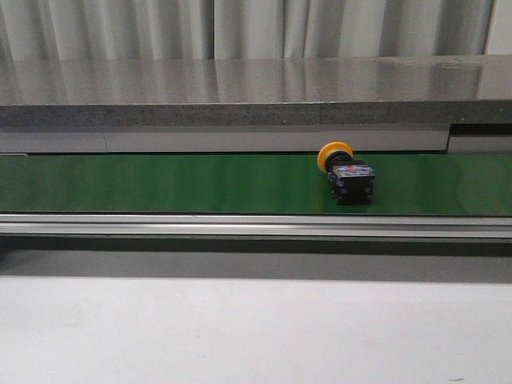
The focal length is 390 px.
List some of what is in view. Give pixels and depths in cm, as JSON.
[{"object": "grey conveyor rear rail", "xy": [456, 138], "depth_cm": 67.2}, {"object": "aluminium conveyor front rail", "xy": [130, 226], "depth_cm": 36.9}, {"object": "grey stone slab bench", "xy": [36, 93], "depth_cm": 129.8}, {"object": "white pleated curtain", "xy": [30, 30], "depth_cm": 125.0}]
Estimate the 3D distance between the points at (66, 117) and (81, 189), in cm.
32.4
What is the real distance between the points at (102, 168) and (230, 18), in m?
0.893
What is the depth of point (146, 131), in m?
0.688
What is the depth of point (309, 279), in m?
0.375
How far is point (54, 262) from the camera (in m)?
0.404
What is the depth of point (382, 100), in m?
0.638
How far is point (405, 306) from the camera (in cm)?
33.9
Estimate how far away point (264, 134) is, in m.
0.687
